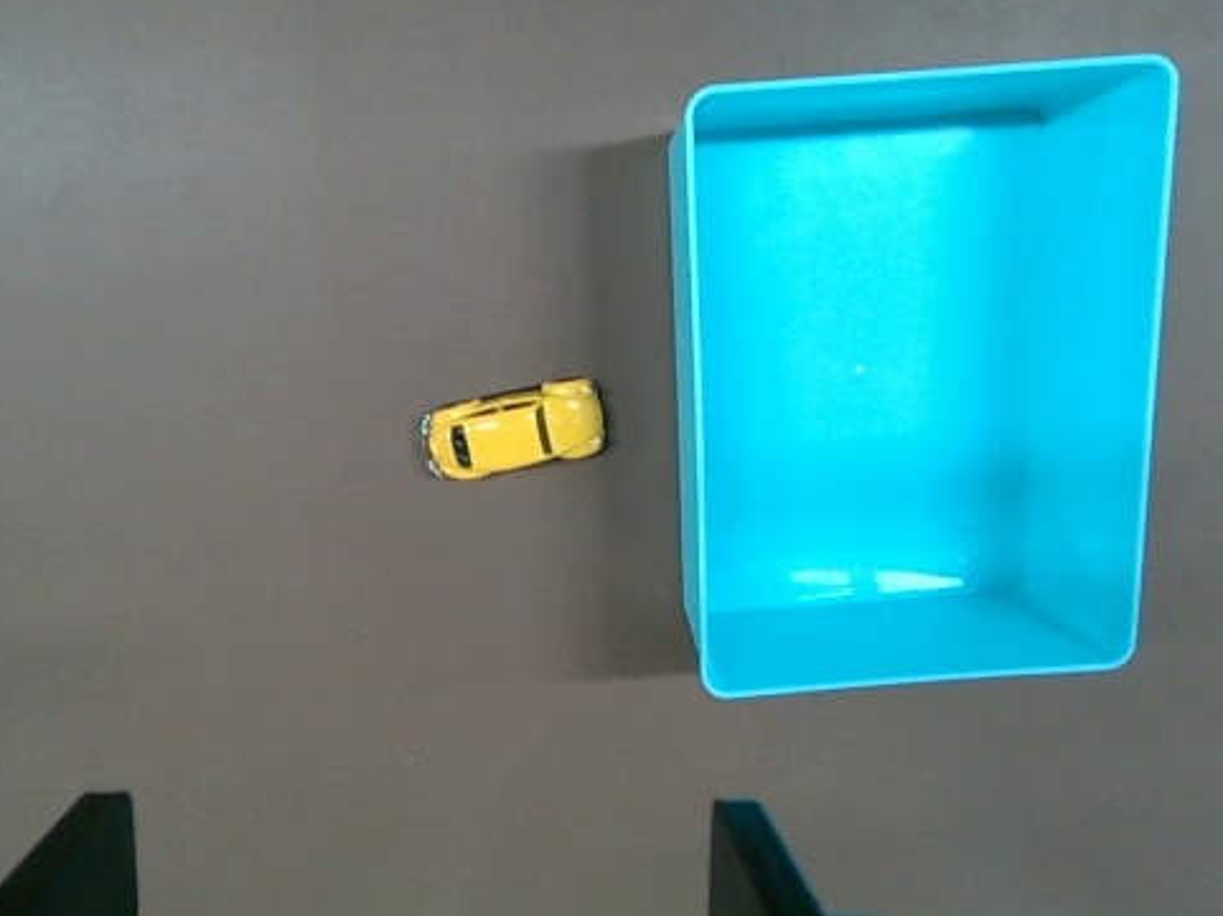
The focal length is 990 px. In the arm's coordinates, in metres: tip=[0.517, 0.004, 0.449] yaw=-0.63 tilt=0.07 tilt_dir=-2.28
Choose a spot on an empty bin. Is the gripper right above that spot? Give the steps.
Empty bin: pixel (695, 382)
Going straight down, the gripper lands at: (475, 429)
Error right in the image ≈ 0.113 m
Error up in the image ≈ 0.034 m
Image right, in the arm's axes = (cos(yaw), sin(yaw)) = (cos(-0.63), sin(-0.63)) = (0.808, -0.589)
Image up, in the arm's axes = (-sin(yaw), cos(yaw)) = (0.589, 0.808)
Move = error right × image right + error up × image up = 0.113 × (0.808, -0.589) + 0.034 × (0.589, 0.808) = (0.111, -0.039) m
New position = tip + move = (0.517, 0.004) + (0.111, -0.039) = (0.628, -0.035) m
Length of the move = √(0.111² + (-0.039)²) = 0.118 m
Lined up (within 0.02 m)? 0.118 ≥ 0.02, so no
